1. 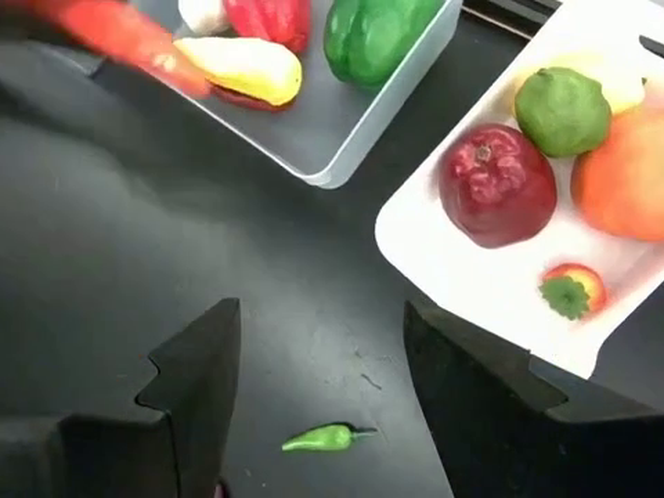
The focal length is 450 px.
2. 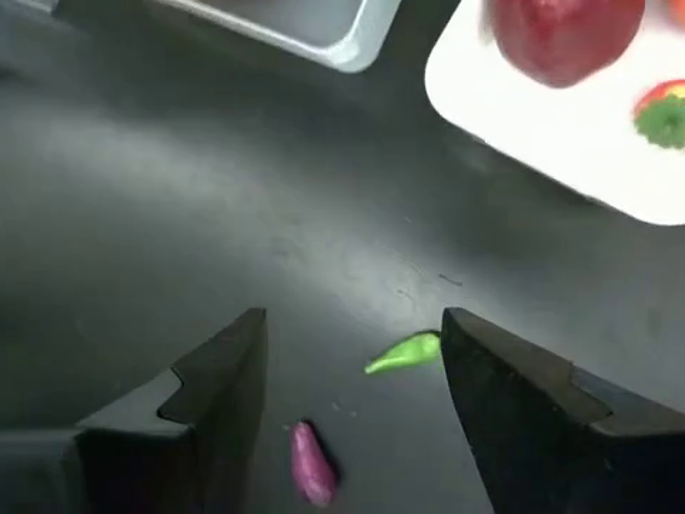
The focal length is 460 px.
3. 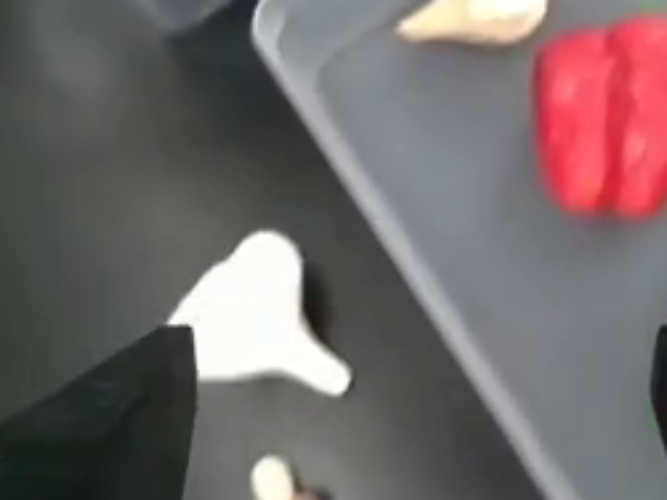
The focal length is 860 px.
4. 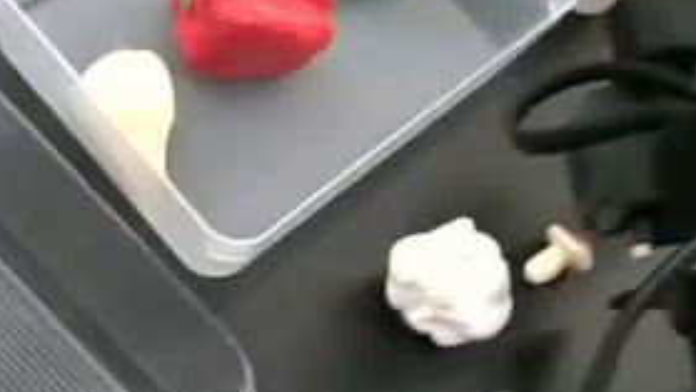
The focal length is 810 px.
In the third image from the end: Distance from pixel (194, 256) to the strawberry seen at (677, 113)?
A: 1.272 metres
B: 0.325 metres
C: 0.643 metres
B
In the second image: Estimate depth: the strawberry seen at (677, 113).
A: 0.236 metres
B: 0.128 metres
A
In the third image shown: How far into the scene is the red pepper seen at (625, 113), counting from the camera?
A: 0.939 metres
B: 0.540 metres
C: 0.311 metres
C
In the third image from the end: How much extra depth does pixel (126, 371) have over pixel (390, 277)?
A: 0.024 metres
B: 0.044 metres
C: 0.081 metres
C
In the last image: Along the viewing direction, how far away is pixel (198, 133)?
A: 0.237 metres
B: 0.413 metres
B
